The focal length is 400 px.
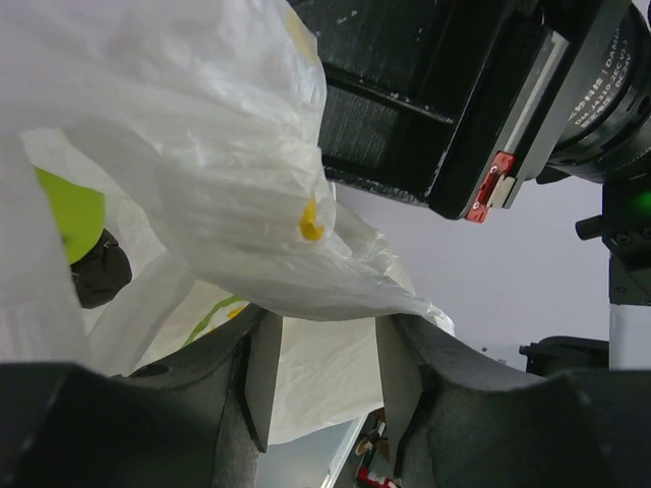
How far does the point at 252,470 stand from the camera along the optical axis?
0.321 feet

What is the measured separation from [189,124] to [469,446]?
72mm

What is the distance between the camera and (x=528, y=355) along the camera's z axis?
398mm

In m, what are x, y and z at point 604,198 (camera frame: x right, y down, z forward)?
(0.128, -0.022, 0.184)

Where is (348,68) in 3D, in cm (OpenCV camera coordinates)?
(0.4, -4.2, 9.5)

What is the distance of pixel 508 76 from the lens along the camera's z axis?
0.310 feet

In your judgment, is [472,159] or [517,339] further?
[517,339]

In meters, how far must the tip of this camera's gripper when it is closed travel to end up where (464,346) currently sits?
0.07

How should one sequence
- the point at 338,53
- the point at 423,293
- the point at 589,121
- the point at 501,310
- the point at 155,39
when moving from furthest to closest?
the point at 423,293 → the point at 501,310 → the point at 589,121 → the point at 338,53 → the point at 155,39

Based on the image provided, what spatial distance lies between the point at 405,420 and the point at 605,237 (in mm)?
143

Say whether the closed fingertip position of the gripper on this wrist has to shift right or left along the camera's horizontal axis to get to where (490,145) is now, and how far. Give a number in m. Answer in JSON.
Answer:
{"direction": "right", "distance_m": 0.042}

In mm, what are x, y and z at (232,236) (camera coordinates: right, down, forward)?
(-22, -2, 89)

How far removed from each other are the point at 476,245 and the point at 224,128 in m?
0.67

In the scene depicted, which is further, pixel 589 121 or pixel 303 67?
pixel 589 121

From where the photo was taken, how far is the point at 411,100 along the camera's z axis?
0.10 m

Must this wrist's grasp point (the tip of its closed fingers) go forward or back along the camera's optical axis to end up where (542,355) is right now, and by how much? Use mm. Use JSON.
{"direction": "forward", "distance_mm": 240}

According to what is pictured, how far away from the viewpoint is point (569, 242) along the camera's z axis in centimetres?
61.5

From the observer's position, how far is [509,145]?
102 millimetres

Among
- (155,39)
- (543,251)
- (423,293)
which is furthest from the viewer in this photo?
(423,293)

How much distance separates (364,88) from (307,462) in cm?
84.1

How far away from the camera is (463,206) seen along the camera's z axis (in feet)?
0.34

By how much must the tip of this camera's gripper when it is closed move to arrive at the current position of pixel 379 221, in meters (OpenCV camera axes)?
(0.094, -0.065, 0.609)

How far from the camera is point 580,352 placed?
376 mm

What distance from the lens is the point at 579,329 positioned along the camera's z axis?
651 millimetres

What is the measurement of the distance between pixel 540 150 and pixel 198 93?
3.40 inches

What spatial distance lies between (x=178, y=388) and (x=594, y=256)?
2.281 ft

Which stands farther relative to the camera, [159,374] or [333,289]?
[333,289]
